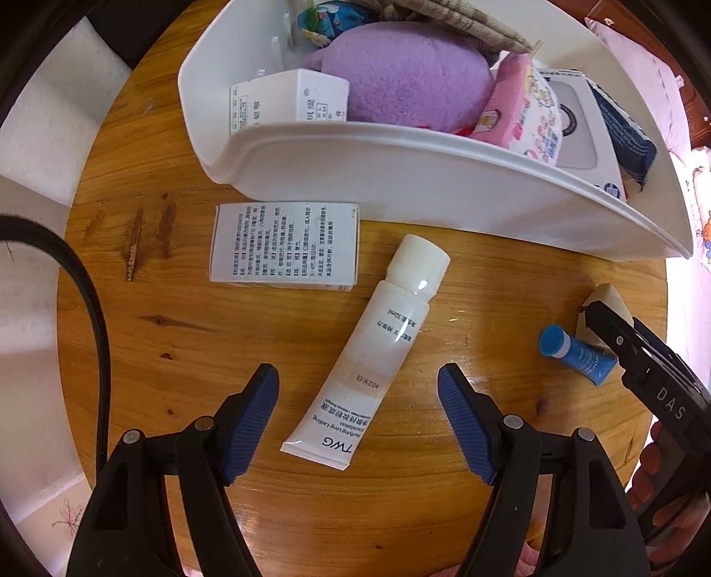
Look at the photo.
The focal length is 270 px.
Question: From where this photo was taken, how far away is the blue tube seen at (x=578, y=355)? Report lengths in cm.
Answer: I'd say 13.6 centimeters.

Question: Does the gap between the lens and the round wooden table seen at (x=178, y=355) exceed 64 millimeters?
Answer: Yep.

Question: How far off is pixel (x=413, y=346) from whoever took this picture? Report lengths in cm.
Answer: That's 14.2 centimeters.

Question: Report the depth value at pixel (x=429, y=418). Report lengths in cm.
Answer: That's 14.0 centimeters.

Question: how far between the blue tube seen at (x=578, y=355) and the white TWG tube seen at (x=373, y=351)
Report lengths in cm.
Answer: Approximately 14.2 centimeters.

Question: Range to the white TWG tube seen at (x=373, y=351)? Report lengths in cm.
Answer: It's about 12.8 centimeters away.

